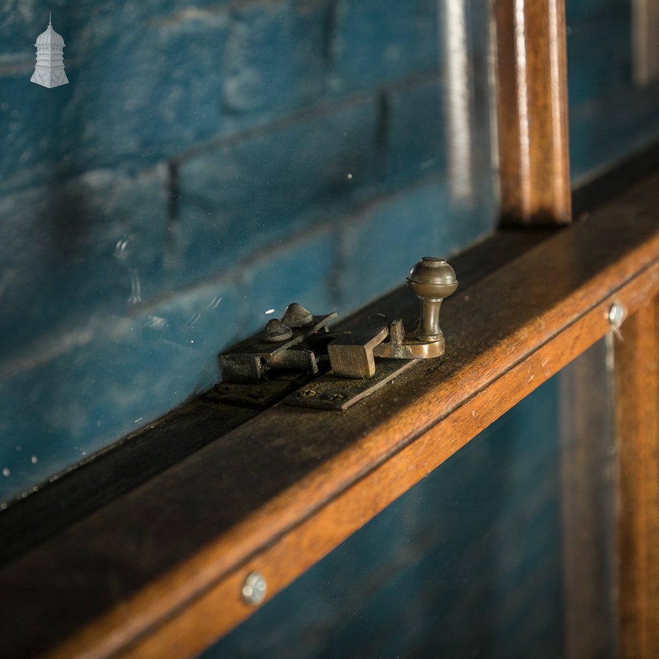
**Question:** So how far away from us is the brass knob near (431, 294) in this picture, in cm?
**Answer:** 38.3 centimeters

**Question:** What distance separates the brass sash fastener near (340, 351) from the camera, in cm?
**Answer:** 38.2 centimeters

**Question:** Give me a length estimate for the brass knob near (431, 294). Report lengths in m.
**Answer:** 0.025 meters

